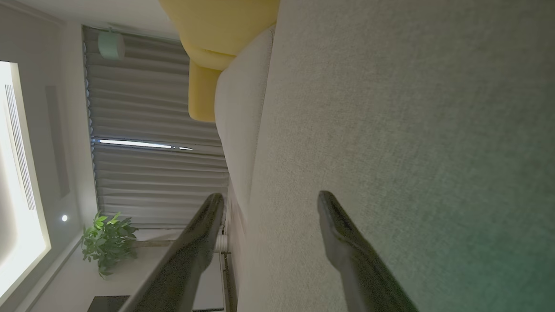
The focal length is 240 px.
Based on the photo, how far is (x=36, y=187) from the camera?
240.0cm

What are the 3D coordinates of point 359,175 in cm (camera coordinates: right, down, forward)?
(5.1, 1.3, 14.8)

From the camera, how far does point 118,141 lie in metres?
3.391

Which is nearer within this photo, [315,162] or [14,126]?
[315,162]

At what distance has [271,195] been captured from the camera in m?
0.289

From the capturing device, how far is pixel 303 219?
0.203 m

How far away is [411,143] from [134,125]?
396.1 cm

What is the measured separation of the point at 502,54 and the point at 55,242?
4.343 m

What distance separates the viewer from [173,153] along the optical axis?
3640mm

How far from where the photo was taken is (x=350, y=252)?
0.072 metres

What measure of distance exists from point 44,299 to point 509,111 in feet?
12.604

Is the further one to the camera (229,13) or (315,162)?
(229,13)

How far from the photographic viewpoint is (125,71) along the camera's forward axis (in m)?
3.212

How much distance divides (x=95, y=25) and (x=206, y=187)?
262.5 centimetres

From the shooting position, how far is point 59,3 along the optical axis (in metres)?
1.982

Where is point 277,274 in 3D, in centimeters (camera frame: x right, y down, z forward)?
(0.0, 12.8, 24.1)

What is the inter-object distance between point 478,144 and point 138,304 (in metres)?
0.129

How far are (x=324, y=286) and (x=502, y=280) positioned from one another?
0.112 meters

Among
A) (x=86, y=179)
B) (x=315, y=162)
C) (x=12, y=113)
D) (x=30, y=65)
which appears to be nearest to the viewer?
(x=315, y=162)

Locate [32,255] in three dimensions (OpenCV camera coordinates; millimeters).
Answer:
(-2770, 1104, 2317)

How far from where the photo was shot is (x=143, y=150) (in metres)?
3.517

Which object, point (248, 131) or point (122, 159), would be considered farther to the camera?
point (122, 159)

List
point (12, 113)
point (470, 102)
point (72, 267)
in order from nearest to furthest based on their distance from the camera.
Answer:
1. point (470, 102)
2. point (12, 113)
3. point (72, 267)
